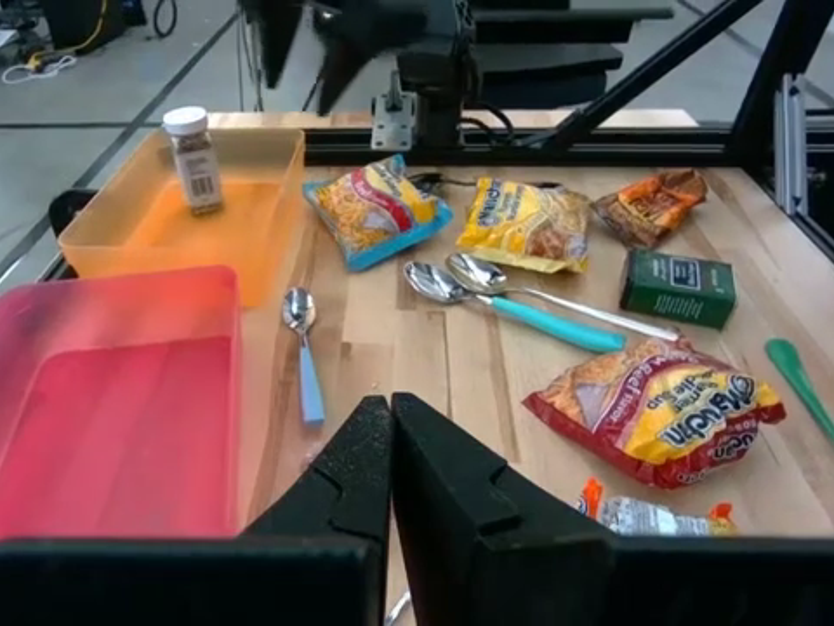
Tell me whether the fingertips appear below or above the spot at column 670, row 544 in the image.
above
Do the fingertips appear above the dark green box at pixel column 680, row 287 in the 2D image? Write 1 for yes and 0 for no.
0
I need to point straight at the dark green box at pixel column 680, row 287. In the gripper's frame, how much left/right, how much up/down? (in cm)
27.1 right / 7.7 down
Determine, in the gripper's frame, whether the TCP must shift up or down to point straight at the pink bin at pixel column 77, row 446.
down
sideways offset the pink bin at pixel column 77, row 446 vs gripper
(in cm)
19.8 left
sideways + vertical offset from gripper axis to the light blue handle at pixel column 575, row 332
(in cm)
18.2 right / 10.9 down
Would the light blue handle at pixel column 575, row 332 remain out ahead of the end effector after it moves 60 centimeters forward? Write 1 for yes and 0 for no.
0
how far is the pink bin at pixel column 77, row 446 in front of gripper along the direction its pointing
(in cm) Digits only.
25.3
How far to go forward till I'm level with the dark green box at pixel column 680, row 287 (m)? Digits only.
0.343
